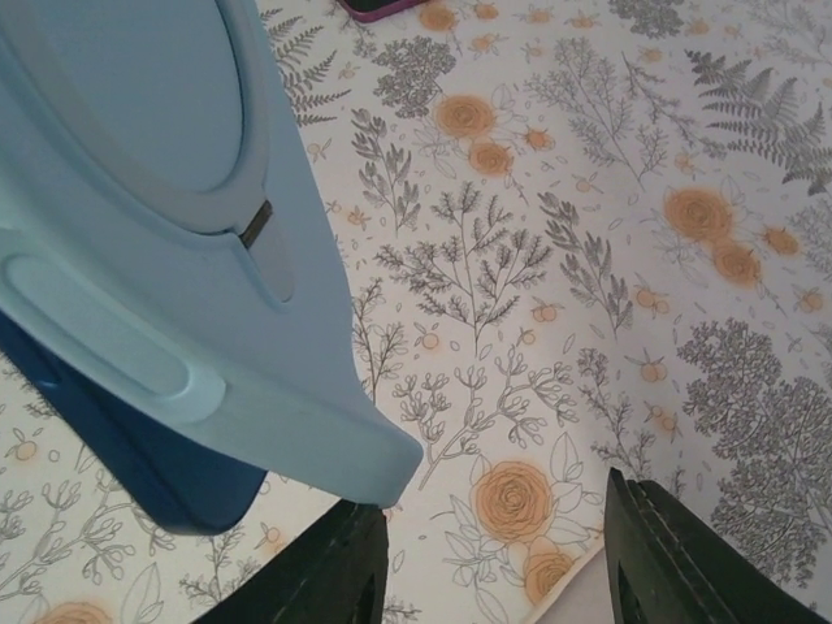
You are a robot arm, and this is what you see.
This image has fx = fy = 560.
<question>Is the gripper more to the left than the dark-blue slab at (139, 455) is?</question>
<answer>No</answer>
